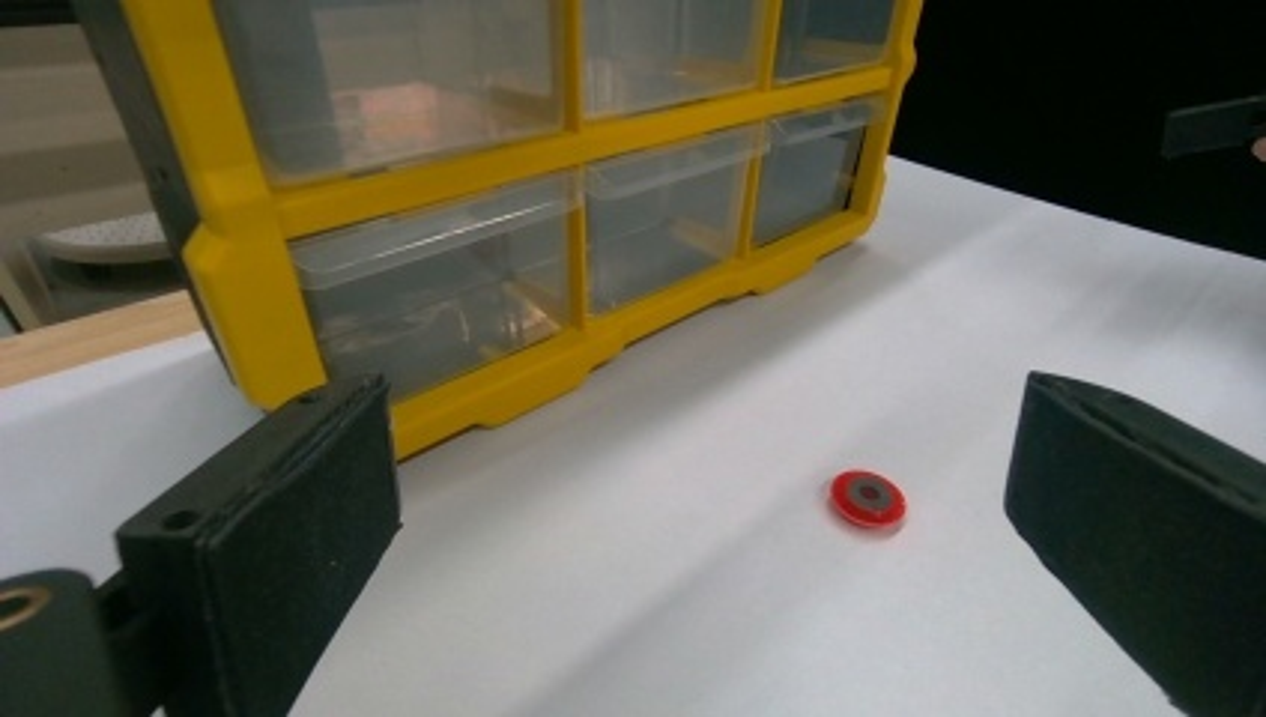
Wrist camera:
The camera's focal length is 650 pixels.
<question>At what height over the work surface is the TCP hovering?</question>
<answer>~5.0 inches.</answer>
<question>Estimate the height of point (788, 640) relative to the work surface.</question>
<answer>~0.0 inches.</answer>
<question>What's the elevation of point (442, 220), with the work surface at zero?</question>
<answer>~4.0 inches.</answer>
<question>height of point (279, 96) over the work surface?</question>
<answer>~5.9 inches.</answer>
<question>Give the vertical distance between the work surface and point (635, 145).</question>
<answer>~4.3 inches.</answer>
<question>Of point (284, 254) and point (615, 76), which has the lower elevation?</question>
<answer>Point (284, 254).</answer>
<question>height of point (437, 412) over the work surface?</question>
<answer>~0.9 inches.</answer>
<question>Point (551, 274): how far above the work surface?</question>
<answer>~2.3 inches.</answer>
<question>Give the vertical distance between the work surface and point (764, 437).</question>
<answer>~0.0 inches.</answer>
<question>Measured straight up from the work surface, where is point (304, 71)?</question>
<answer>~6.1 inches.</answer>
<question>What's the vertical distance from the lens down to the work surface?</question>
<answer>~7.8 inches.</answer>
